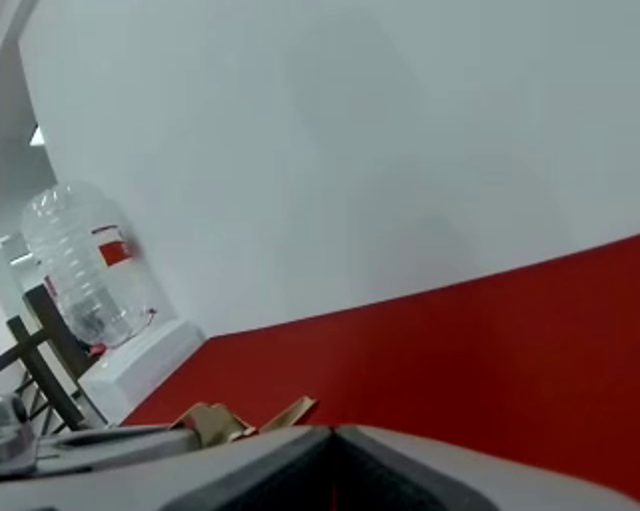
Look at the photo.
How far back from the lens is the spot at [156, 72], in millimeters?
It's roughly 616 millimeters from the lens.

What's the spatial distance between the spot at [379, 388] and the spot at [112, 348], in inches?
That's roughly 29.1 inches.

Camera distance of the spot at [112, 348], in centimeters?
Its depth is about 71.2 centimeters.

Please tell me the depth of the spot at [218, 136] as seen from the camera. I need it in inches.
That's 24.2 inches.

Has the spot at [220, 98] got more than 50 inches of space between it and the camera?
Nope.

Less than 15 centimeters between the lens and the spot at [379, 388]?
Nope.

